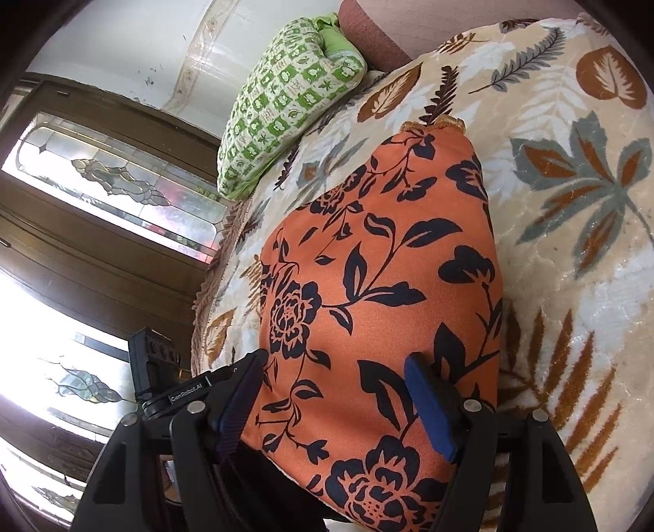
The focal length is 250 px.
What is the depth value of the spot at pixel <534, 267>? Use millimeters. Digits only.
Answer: 120
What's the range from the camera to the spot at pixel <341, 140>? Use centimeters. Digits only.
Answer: 37.7
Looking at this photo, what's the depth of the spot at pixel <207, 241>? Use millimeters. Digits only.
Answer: 1008
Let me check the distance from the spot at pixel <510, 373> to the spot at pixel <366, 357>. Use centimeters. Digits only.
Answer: 8.7
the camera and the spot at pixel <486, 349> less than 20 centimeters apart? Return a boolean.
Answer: true
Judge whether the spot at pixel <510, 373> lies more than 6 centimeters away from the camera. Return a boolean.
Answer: true
